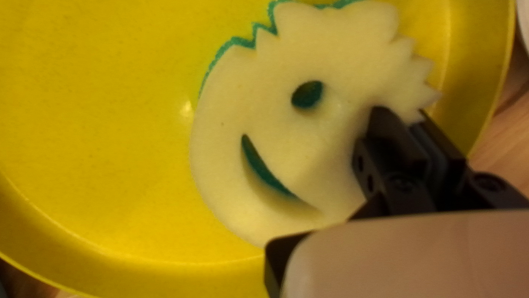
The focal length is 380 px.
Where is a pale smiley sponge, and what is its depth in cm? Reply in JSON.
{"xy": [298, 82], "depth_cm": 14.1}
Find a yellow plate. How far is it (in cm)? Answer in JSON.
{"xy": [60, 40], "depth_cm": 15.4}
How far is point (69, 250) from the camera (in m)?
0.207
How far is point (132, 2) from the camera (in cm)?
15.1
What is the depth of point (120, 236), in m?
0.215
